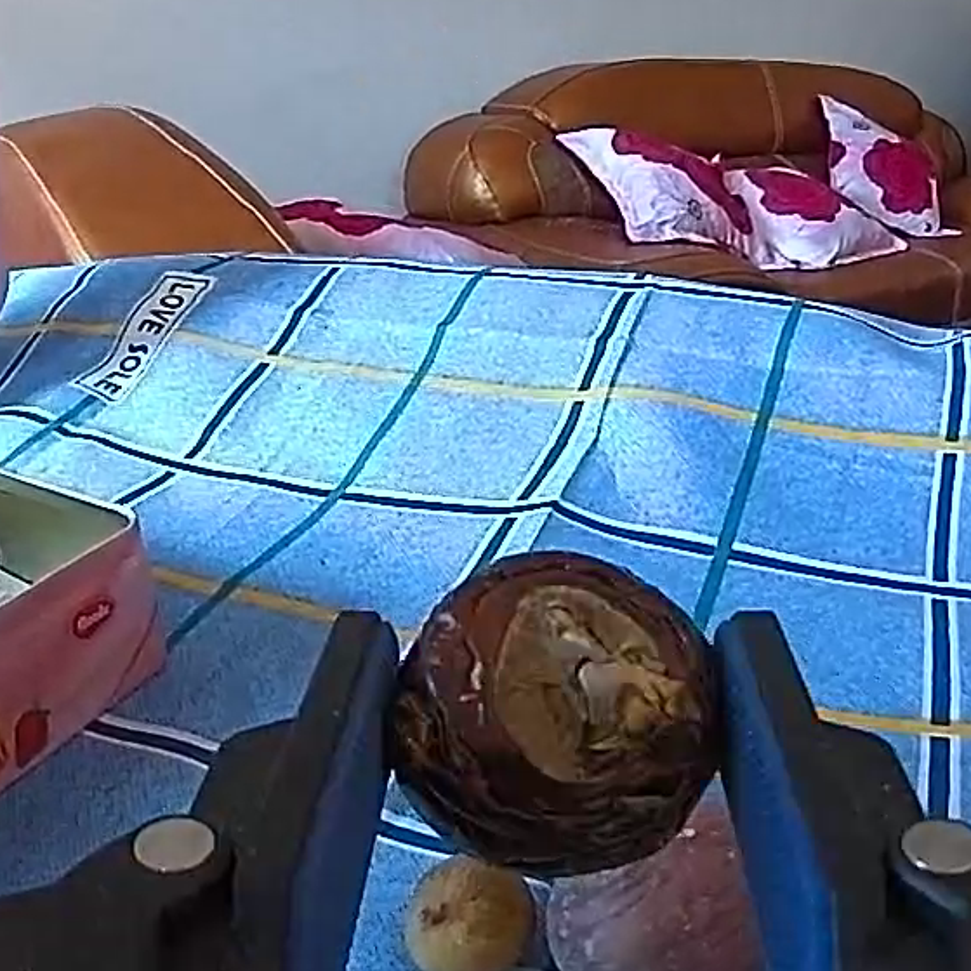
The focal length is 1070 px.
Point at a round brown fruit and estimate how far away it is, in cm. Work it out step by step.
Location: (556, 725)
Opposite edges: (418, 636), (697, 795)
Size in pixels = sqrt((697 - 418)^2 + (795 - 636)^2) = 321 px
True size: about 3.5 cm
Distance = focal length * true size / size in pixels = 1070 * 3.5 / 321 = 11.7 cm
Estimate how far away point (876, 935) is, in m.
0.067
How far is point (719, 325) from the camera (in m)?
0.472
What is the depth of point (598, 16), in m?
2.990
